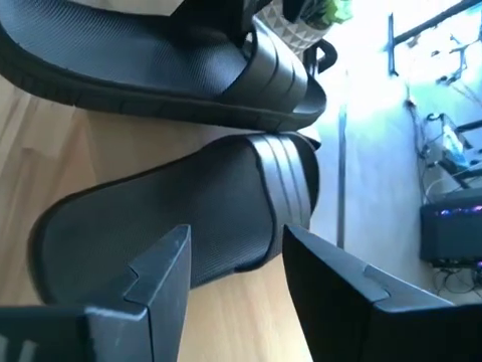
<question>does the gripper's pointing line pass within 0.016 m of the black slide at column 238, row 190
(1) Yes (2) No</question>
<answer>2</answer>
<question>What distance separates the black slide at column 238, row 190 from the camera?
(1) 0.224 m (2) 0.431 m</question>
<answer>1</answer>
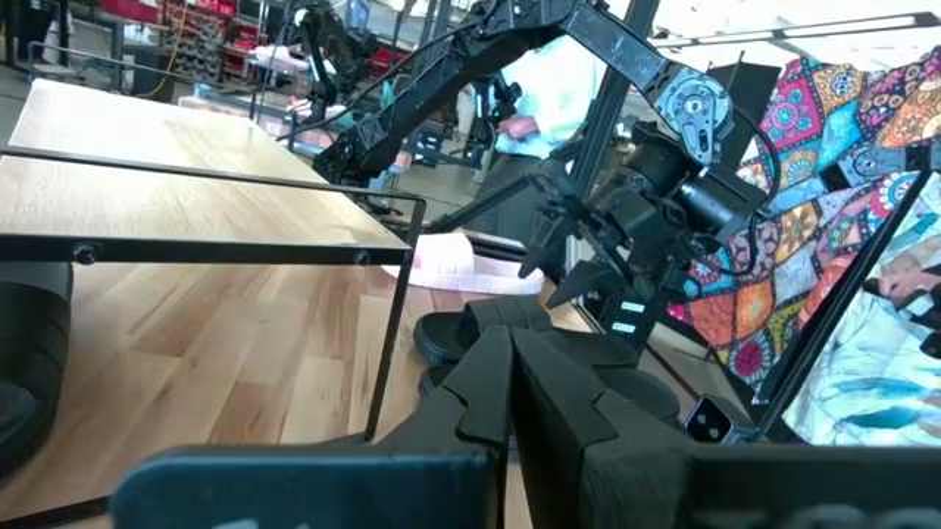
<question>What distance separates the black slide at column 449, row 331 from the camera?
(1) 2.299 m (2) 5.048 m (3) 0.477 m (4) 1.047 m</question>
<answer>3</answer>
